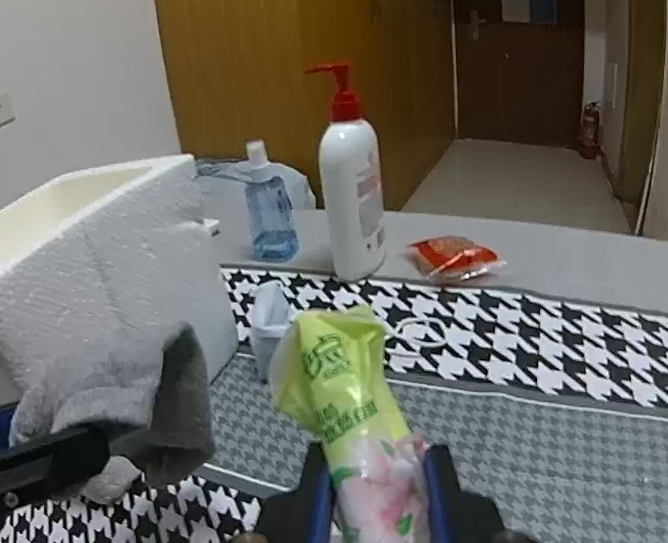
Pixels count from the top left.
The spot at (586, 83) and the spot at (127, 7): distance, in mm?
Around 3275mm, point to point.
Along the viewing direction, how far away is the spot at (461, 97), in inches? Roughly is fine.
The depth is 143in.
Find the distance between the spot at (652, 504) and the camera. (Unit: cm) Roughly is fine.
19cm from the camera.
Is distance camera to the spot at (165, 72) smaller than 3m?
Yep
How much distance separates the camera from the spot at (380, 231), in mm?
It's roughly 447mm from the lens.
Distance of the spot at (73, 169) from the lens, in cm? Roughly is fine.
I'd estimate 129cm.
